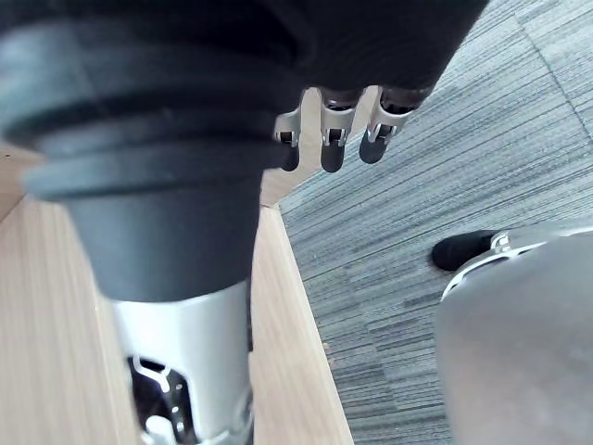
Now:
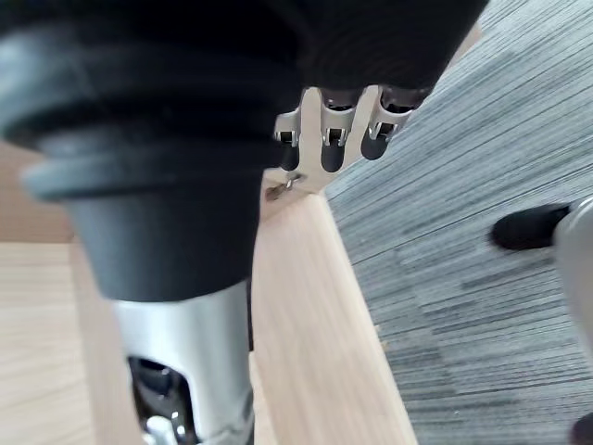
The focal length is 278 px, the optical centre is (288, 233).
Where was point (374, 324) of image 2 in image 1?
[322, 341]
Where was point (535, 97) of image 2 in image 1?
[472, 131]
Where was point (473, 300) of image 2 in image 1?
[414, 318]
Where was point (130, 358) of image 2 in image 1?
on the gripper
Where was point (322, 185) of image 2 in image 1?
[277, 199]
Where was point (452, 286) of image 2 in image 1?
[396, 304]
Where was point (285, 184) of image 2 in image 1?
hidden
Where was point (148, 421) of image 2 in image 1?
on the gripper
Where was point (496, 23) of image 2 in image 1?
hidden
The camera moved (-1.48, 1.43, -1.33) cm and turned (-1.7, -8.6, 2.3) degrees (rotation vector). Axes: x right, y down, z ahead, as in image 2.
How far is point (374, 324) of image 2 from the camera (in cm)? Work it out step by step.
In image 1: (322, 341)
Lens distortion: small
Corrected for the turn = (322, 341) rotated by (1.7, 8.6, -2.3) degrees = (369, 332)
Disparity in y = 332 - 324 = 8 px, too small to triangulate
Estimated depth ~ 65.0 cm
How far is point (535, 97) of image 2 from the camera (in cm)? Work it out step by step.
In image 1: (472, 131)
Lens distortion: small
Corrected for the turn = (472, 131) rotated by (1.7, 8.6, -2.3) degrees = (537, 99)
Disparity in x = 537 - 535 = 2 px, too small to triangulate
Estimated depth ~ 47.6 cm
